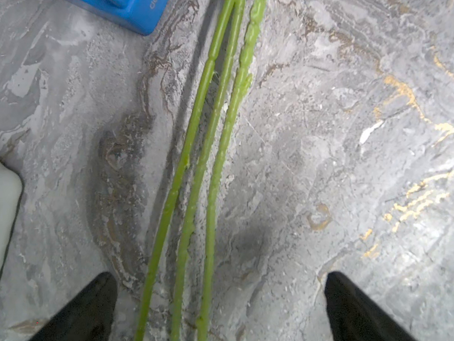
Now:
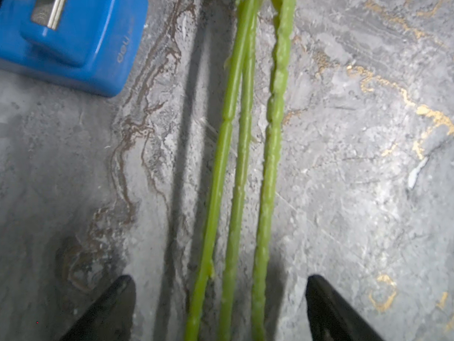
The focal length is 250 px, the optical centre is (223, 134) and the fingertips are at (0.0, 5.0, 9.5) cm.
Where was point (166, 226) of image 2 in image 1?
[170, 136]
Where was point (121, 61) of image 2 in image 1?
[153, 8]
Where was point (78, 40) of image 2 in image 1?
out of view
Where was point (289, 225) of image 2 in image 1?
[258, 153]
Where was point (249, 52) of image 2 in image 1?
[237, 8]
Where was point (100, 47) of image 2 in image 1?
out of view
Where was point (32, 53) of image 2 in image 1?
out of view
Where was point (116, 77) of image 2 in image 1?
[149, 20]
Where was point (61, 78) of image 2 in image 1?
[112, 16]
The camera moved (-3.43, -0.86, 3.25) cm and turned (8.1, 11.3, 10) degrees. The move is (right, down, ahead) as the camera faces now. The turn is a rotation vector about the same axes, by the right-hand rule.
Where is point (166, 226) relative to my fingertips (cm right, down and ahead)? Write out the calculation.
Match in image 1: (170, 136)
Lens distortion: small
Corrected for the turn = (170, 136) rotated by (-8.1, -11.3, -10) degrees = (119, 187)
Disparity in x = 119 - 166 = -47 px
Pixels from centre = 119 - 223 = -104 px
Depth = (focal length × move right - pixels from centre × move ahead) / disparity = (250 × (-3.43) - (-104) × 3.25) / (-47) = (-857.5 - (-338)) / (-47) = -519.5 / (-47) = 11.1 cm
Right of the camera ≈ -2.5 cm
Down from the camera ≈ 3.8 cm
Offset = (right, down, depth) - fingertips = (-2.5, 3.8, 11.1) - (0.0, 5.0, 9.5) = (-2.5, -1.2, 1.6) cm
Is that point where the fingertips would close? no
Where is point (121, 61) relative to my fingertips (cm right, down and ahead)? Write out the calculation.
Match in image 1: (153, 8)
Lens distortion: small
Corrected for the turn = (153, 8) rotated by (-8.1, -11.3, -10) degrees = (83, 59)
Disparity in x = 83 - 121 = -38 px
Pixels from centre = 83 - 223 = -140 px
Depth = (focal length × move right - pixels from centre × move ahead) / disparity = (250 × (-3.43) - (-140) × 3.25) / (-38) = (-857.5 - (-455)) / (-38) = -402.5 / (-38) = 10.6 cm
Right of the camera ≈ -4.3 cm
Down from the camera ≈ -2.9 cm
Offset = (right, down, depth) - fingertips = (-4.3, -2.9, 10.6) - (0.0, 5.0, 9.5) = (-4.3, -7.9, 1.1) cm
Is that point where the fingertips would close? no
